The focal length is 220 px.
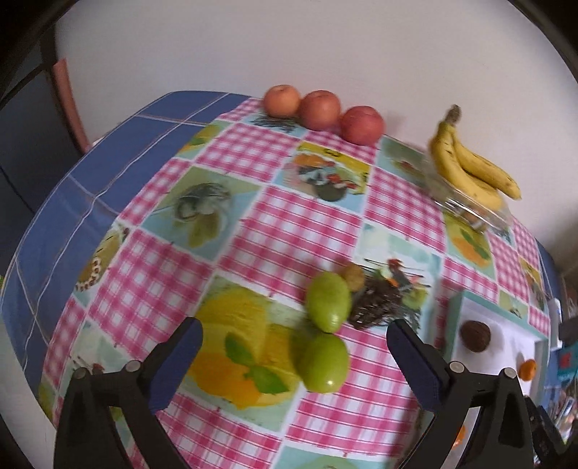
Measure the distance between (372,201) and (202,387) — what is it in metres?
0.270

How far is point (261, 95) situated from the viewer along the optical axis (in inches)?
15.18

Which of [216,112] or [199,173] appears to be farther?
[216,112]

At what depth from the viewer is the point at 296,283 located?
204 mm

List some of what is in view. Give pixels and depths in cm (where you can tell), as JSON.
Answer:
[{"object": "small tan fruit", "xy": [354, 276], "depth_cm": 19.2}, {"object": "clear plastic box", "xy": [481, 213]}]

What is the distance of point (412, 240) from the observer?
0.235 meters

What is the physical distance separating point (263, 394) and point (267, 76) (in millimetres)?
518

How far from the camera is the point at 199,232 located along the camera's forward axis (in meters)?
0.218

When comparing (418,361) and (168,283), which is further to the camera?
(168,283)

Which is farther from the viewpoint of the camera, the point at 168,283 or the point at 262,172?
the point at 262,172

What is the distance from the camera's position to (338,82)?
1.029ft

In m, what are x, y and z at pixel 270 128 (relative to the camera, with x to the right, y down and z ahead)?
(-0.037, -0.204, 0.319)

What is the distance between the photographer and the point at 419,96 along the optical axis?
0.270 meters

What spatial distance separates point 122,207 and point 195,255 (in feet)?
0.471

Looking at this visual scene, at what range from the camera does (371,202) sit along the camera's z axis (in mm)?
256

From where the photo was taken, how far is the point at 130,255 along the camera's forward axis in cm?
19.6

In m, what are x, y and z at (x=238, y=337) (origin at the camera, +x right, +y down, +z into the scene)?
(-0.045, 0.071, 0.175)

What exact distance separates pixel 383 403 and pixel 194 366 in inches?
6.69
